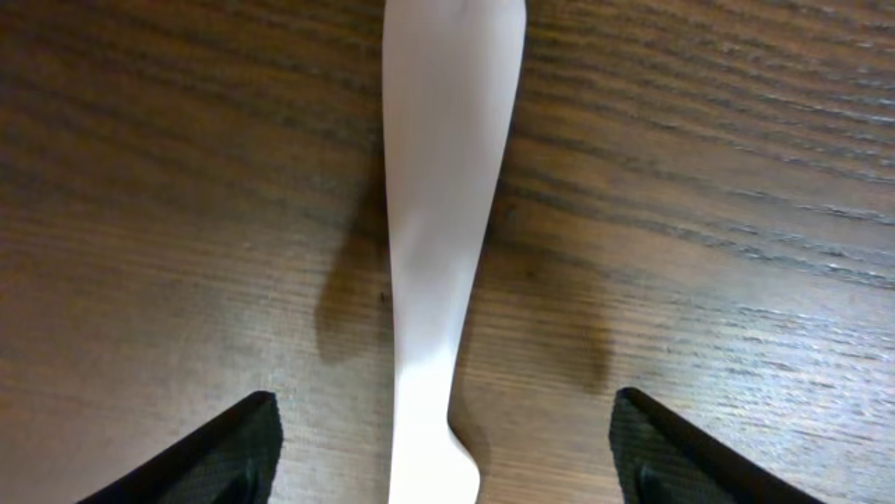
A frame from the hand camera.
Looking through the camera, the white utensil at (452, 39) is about 0.075 meters away.
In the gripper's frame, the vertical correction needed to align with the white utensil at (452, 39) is 0.071 meters up.
